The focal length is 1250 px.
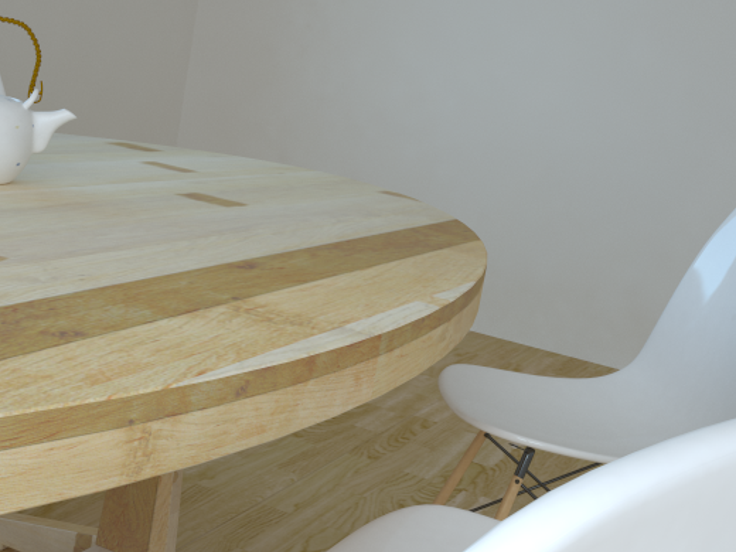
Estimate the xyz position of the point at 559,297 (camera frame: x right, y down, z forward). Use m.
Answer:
(0.69, 0.08, 4.55)

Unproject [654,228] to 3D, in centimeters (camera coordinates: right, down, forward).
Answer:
(99, -17, 440)

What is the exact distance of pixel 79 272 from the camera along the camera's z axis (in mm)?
1163

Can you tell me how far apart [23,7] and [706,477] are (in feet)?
13.1

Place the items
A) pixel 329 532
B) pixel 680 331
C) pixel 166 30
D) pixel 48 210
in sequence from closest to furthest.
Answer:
pixel 48 210 < pixel 680 331 < pixel 329 532 < pixel 166 30

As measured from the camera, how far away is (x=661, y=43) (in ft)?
14.2

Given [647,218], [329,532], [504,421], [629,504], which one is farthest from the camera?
[647,218]

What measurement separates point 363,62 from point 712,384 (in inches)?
118

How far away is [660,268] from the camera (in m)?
4.41

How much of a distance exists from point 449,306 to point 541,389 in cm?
82

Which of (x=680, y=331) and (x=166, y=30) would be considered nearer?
(x=680, y=331)

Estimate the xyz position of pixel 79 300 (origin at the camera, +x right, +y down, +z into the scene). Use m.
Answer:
(-0.25, 0.02, 1.06)

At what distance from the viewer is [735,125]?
4.26 m

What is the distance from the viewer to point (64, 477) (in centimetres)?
80

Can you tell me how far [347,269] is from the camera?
142 centimetres

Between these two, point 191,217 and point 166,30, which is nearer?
point 191,217

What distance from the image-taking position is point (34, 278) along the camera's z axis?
1108mm

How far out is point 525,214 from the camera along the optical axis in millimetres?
4568

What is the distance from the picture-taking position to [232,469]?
282cm

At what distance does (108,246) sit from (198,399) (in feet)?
1.48

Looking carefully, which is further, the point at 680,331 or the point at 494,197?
the point at 494,197

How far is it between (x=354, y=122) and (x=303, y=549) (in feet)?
8.50

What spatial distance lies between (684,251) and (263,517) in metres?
2.29
